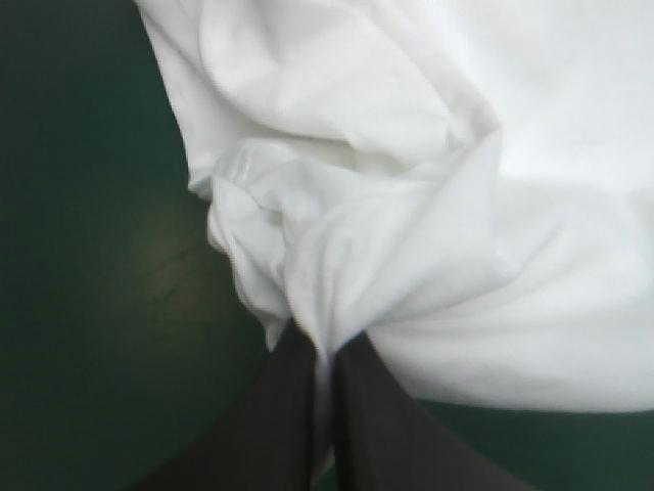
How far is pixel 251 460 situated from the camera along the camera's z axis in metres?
0.064

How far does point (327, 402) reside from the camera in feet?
0.353

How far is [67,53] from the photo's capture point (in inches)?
8.26

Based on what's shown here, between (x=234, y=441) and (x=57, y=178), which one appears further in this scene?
(x=57, y=178)

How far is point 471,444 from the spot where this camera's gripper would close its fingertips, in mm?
128

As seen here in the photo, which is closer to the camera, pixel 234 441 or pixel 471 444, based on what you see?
pixel 234 441

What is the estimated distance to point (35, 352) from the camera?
0.229 meters

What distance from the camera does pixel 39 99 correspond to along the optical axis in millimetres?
214

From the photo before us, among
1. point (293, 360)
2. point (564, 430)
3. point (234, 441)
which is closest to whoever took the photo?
point (234, 441)

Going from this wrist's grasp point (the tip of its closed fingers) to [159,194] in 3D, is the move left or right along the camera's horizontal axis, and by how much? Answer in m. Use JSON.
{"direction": "left", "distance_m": 0.070}

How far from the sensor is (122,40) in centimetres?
20.6

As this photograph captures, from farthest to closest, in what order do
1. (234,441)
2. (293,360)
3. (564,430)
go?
1. (564,430)
2. (293,360)
3. (234,441)

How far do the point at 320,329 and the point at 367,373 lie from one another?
0.068 ft

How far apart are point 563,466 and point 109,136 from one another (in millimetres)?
233

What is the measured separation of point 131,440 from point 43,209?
0.109 m

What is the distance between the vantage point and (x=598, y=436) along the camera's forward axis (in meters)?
0.207

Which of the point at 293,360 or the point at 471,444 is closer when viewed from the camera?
the point at 293,360

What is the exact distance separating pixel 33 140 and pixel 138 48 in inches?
2.42

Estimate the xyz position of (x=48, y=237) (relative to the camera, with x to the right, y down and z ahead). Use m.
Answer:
(-0.120, 0.008, 0.224)

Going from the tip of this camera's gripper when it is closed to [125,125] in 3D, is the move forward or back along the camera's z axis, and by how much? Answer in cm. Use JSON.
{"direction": "forward", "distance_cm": 9.1}

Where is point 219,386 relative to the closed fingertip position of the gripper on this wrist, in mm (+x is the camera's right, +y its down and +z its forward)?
(-47, 41, 101)

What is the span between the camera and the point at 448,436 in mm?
71

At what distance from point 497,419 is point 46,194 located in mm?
214

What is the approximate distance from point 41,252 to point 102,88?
78mm

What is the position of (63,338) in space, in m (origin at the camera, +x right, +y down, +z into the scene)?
(-0.115, 0.052, 0.227)

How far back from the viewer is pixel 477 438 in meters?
0.213

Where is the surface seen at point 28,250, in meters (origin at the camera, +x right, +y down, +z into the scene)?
(-0.130, 0.013, 0.226)
